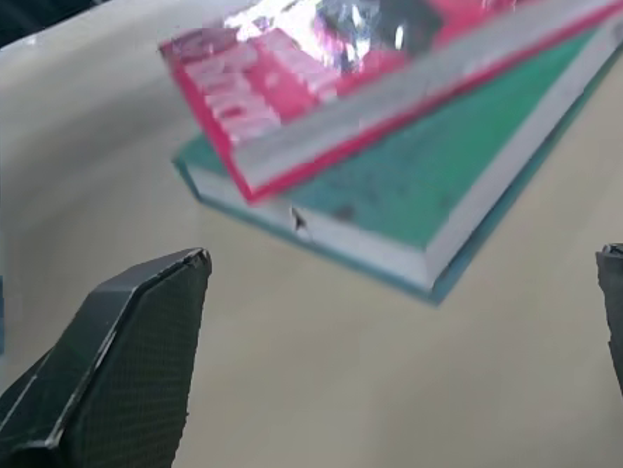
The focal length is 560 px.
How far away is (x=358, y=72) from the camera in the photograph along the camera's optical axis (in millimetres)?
248

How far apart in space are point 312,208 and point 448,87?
3.45 inches

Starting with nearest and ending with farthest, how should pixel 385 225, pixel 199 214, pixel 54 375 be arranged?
pixel 54 375 < pixel 385 225 < pixel 199 214

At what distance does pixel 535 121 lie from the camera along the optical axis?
240 mm

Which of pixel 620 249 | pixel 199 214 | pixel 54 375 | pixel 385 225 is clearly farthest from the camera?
pixel 199 214

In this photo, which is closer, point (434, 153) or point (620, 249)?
point (620, 249)

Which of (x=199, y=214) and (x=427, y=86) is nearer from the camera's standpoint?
(x=427, y=86)

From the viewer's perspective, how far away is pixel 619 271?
0.291 feet

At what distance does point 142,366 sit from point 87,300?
0.012m

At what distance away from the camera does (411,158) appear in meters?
0.239

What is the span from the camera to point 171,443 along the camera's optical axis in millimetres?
83

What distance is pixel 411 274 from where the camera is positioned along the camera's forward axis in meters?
0.221

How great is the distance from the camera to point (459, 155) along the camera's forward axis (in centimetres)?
23.0

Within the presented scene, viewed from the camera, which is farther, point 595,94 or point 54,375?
point 595,94

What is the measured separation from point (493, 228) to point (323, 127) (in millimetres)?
86

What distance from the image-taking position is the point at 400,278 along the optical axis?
23.3 centimetres

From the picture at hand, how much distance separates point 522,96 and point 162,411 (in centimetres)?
22.2

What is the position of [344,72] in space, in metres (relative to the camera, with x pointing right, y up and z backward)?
(0.015, 0.075, -0.253)

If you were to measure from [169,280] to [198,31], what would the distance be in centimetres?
29.2

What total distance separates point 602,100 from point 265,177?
0.170 m

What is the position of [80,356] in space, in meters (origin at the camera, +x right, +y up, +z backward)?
(-0.026, -0.014, -0.066)

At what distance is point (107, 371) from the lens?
6.5 cm

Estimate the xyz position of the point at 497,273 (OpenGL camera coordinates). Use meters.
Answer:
(0.073, -0.016, -0.215)
